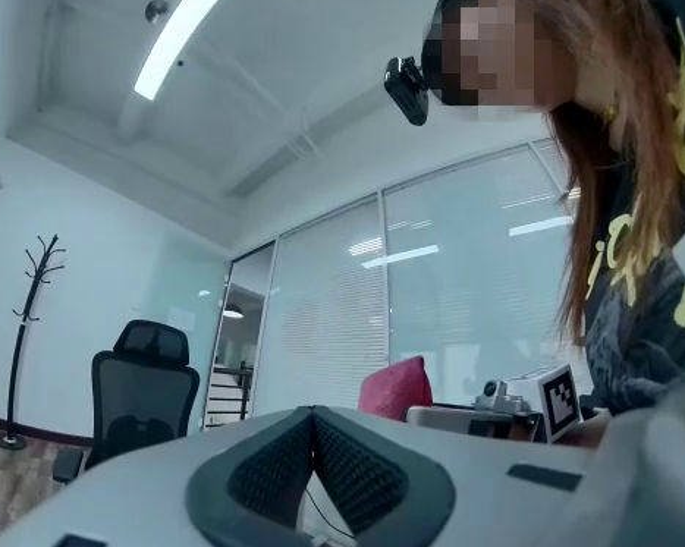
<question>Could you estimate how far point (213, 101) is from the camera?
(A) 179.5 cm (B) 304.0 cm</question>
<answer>A</answer>
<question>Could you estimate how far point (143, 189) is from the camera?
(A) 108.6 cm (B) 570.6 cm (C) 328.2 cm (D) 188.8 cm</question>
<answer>D</answer>
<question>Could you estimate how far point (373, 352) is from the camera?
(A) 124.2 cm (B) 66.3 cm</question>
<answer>A</answer>
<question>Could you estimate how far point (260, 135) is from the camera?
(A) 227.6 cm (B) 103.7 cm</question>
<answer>A</answer>
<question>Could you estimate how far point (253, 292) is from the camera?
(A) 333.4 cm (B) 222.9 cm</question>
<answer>B</answer>
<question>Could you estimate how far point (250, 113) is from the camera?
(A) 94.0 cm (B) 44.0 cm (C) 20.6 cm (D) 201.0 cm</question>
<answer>D</answer>
